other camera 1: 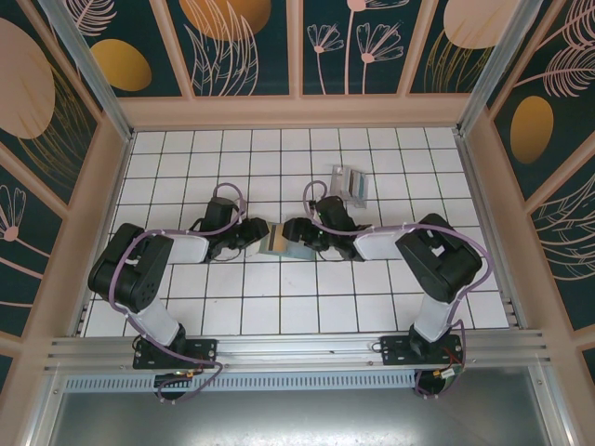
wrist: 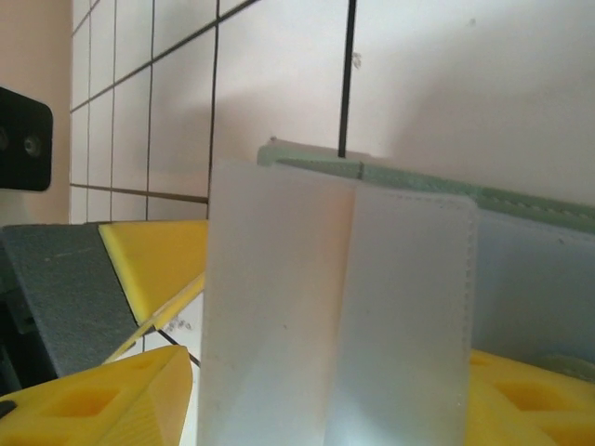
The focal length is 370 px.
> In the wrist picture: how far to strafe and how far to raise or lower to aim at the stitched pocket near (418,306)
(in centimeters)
right 2.2 cm / up 2.6 cm
